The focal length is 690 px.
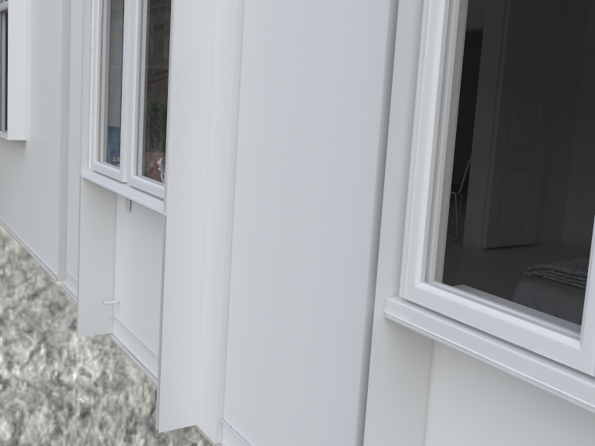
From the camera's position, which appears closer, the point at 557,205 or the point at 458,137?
the point at 557,205

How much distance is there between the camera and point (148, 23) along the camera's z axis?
8.61 ft

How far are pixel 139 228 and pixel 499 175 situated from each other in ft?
12.6

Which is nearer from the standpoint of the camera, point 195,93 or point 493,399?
point 493,399

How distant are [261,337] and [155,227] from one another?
95cm

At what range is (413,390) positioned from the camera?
5.04 ft

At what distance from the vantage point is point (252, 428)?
2283mm

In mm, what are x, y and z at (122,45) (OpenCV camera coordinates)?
(-738, -746, 2893)

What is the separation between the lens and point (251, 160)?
2.22 meters

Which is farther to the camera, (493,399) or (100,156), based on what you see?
(100,156)

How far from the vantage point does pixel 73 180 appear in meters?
4.04

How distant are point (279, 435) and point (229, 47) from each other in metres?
1.24

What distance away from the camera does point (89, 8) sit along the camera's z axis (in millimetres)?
3146

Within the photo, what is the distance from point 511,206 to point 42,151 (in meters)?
3.97

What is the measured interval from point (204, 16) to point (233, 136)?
0.43 metres

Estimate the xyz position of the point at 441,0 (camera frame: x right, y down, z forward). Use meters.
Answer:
(0.27, -0.42, 1.29)

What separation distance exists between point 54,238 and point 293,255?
291cm

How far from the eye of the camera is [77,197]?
13.1 ft

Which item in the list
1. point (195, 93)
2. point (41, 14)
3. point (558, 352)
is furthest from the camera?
point (41, 14)

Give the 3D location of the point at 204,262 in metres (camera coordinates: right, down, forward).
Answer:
(-0.33, 0.14, 2.48)

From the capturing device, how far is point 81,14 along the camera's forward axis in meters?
3.79

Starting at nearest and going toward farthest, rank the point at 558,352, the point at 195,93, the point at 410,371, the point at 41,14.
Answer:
the point at 558,352 < the point at 410,371 < the point at 195,93 < the point at 41,14

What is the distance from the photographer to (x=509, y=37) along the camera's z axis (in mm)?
5806
